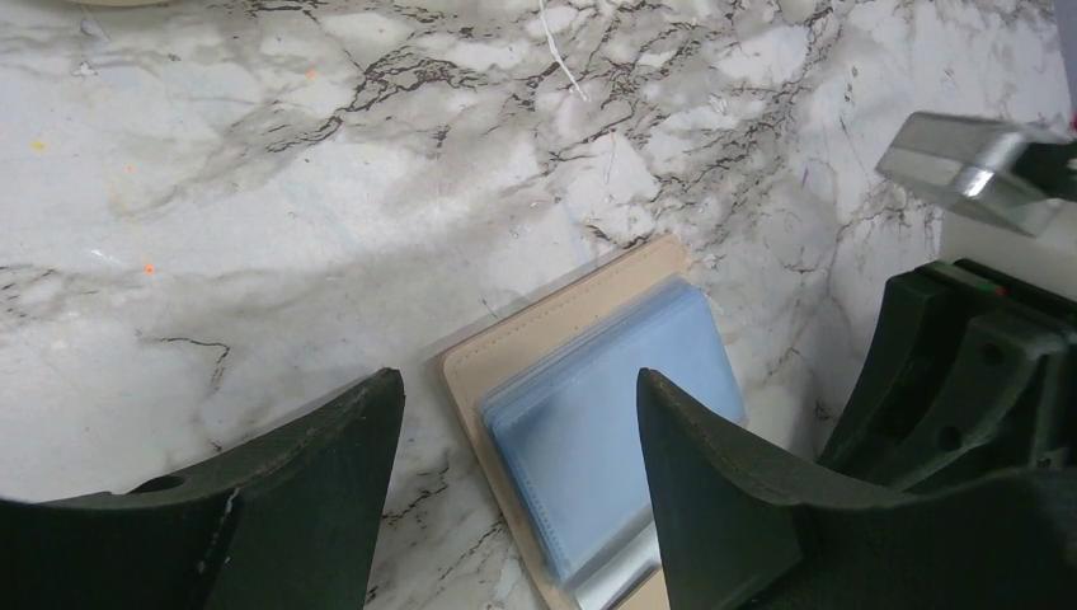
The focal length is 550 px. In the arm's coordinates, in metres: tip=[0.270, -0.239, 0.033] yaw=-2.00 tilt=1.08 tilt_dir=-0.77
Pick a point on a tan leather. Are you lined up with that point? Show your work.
Tan leather: pixel (506, 348)
Going straight down, the gripper lands at: (482, 380)
Gap right in the picture ≈ 0.008 m
Gap up in the picture ≈ 0.010 m
Picture right, in the arm's axes = (cos(yaw), sin(yaw)) = (cos(-2.00), sin(-2.00)) = (-0.416, -0.909)
Picture up, in the arm's axes = (-sin(yaw), cos(yaw)) = (0.909, -0.416)
Move = gap right × picture right + gap up × picture up = 0.008 × (-0.416, -0.909) + 0.010 × (0.909, -0.416) = (0.006, -0.011) m
Target = tip + move = (0.270, -0.239) + (0.006, -0.011) = (0.276, -0.250) m
Length of the move = √(0.006² + (-0.011)²) = 0.013 m
Lined up (within 0.02 m)? 0.013 < 0.02, so yes
